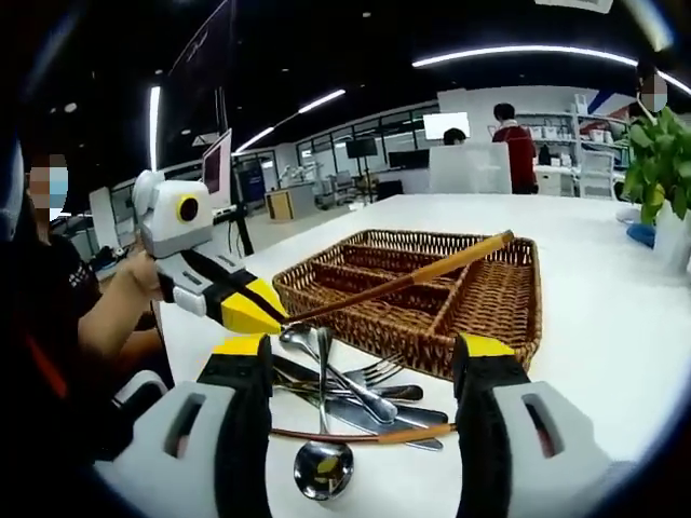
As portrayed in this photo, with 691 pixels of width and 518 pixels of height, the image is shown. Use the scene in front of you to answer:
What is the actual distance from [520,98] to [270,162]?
639.5cm

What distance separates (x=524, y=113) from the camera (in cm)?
318.6

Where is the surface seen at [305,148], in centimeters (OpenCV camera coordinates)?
(-141.6, -259.6, 581.1)

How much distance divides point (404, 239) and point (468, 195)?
2.396ft

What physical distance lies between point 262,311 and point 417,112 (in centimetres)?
578.8

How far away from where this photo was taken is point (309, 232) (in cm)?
80.2

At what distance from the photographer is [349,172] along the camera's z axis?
5.59m

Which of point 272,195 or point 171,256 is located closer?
point 171,256

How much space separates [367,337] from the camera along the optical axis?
22.0cm

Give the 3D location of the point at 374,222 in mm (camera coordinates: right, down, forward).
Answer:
(58, -68, 762)

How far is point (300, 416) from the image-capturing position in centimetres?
15.7

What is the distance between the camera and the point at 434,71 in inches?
137.88

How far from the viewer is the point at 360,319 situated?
218 millimetres

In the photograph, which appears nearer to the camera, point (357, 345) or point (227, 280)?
point (227, 280)

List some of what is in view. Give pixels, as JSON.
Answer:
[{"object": "desk", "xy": [606, 323]}, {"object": "wooden chopstick", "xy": [409, 277]}]

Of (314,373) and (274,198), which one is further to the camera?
(274,198)

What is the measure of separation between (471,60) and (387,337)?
4.88m

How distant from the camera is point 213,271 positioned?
7.34 inches
